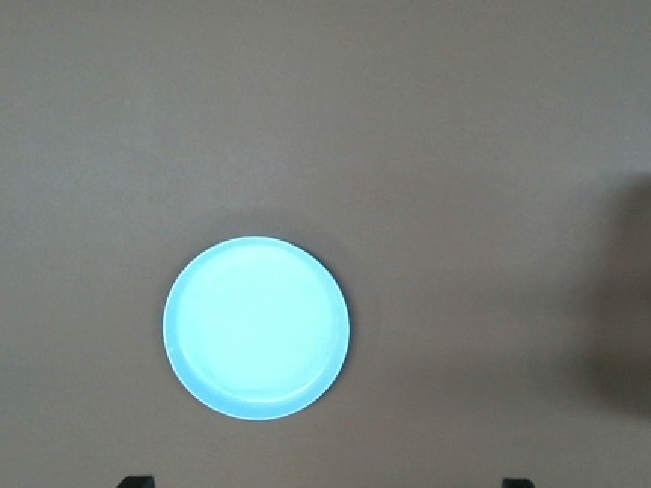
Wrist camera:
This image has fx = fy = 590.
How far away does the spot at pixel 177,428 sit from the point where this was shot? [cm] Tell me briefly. 61.0 cm, roughly.
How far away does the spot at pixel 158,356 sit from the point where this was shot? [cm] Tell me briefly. 61.0 cm, roughly.
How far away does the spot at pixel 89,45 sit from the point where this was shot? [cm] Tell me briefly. 60.6 cm, roughly.
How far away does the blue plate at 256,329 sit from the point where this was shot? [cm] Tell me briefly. 59.9 cm, roughly.
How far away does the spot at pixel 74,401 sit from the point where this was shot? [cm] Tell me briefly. 61.5 cm, roughly.
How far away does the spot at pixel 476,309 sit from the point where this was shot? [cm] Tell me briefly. 59.3 cm, roughly.
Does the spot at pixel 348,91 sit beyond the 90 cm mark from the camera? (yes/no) no
